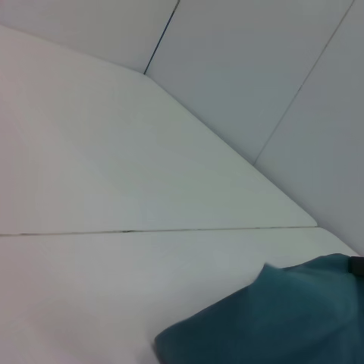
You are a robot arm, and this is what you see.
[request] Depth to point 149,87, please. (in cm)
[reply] 105.7
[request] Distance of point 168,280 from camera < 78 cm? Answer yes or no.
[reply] yes
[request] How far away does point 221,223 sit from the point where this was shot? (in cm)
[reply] 60.7
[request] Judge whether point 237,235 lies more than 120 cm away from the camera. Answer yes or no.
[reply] no
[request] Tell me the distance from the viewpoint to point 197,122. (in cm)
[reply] 100.8
